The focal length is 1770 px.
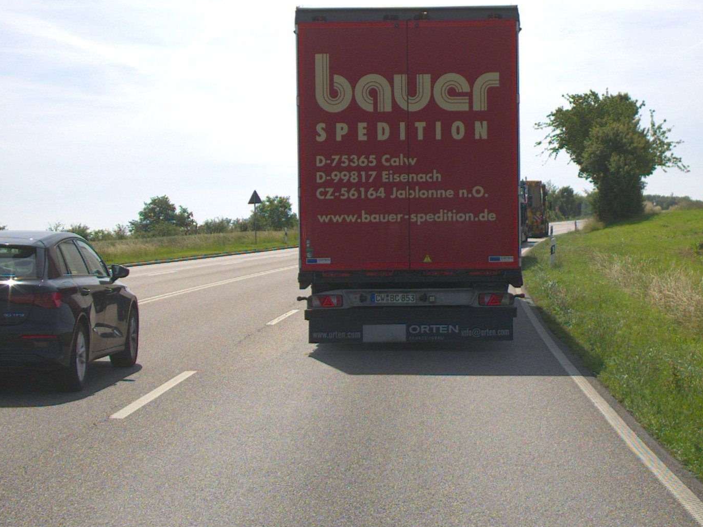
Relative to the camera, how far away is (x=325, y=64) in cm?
1973

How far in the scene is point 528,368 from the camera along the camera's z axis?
18.2m

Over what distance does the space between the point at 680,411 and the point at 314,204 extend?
23.8 feet

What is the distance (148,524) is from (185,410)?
5270 mm

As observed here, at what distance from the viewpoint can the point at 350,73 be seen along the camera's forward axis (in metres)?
19.7

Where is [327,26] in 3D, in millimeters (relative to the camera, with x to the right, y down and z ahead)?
(-272, -2645, 19811)

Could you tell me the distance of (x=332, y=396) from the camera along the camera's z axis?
49.9ft

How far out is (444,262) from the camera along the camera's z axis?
1980 centimetres

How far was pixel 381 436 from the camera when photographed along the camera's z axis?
1235 cm

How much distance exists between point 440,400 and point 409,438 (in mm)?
2741

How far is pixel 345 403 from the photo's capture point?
1472 cm

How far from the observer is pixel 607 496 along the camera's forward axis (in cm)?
977

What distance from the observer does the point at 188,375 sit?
57.1 ft

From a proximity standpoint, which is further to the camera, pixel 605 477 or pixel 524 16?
pixel 524 16

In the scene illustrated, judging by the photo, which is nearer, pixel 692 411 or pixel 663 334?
pixel 692 411

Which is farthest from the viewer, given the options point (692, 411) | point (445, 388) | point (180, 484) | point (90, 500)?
point (445, 388)

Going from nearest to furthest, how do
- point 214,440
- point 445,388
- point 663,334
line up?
point 214,440 < point 445,388 < point 663,334

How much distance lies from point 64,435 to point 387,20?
8517 mm

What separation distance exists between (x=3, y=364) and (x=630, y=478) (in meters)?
5.76

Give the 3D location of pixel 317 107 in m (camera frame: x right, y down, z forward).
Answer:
(-0.39, -1.74, 19.87)

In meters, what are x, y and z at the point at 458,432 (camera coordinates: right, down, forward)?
(0.77, 1.20, 12.66)

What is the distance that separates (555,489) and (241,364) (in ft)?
30.1

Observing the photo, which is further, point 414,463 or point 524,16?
point 524,16
